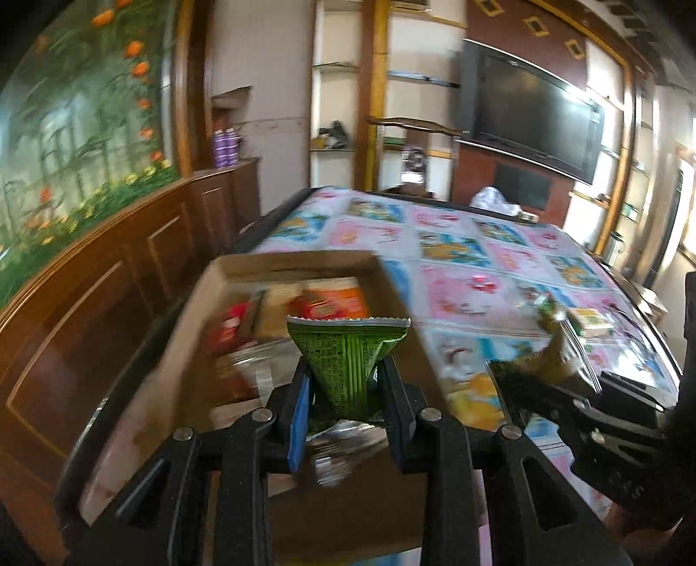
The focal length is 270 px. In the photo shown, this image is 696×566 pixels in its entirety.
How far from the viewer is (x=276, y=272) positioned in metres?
0.32

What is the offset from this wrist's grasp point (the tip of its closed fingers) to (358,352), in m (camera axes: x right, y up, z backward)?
(0.005, 0.011, 0.023)

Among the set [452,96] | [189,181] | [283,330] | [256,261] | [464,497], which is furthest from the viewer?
[452,96]

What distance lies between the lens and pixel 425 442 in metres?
0.07

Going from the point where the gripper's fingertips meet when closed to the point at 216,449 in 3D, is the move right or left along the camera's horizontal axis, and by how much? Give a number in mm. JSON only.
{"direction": "left", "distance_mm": 39}

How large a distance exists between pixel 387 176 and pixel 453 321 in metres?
1.46

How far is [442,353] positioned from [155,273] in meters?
1.16

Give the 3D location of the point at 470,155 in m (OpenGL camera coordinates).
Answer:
(0.786, 0.880, -1.412)

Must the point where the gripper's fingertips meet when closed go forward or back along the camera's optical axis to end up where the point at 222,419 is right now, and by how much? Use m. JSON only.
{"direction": "forward", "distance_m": 0.020}

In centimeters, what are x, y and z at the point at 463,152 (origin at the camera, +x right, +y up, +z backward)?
(73.7, 89.4, -141.1)

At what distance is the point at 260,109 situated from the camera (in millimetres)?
1358

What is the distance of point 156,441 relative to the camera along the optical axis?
13.3cm

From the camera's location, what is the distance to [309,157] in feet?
4.44

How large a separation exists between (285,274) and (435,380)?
21.9 centimetres

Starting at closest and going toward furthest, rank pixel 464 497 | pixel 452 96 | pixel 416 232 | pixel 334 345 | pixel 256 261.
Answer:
pixel 464 497
pixel 334 345
pixel 256 261
pixel 416 232
pixel 452 96

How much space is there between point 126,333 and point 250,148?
1.36 metres

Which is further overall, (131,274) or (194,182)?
(194,182)

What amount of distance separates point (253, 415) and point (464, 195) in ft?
5.97

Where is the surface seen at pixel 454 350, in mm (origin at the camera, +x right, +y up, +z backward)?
(110, -58, -252)

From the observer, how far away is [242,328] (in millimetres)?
226

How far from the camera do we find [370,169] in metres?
1.46

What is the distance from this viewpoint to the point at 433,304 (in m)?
0.31

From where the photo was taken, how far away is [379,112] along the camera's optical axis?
1282 millimetres

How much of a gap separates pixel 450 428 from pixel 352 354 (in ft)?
0.17

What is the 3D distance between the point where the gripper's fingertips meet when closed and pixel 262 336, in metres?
0.11

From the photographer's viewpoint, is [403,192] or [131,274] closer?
[131,274]

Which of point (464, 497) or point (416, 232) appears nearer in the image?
point (464, 497)
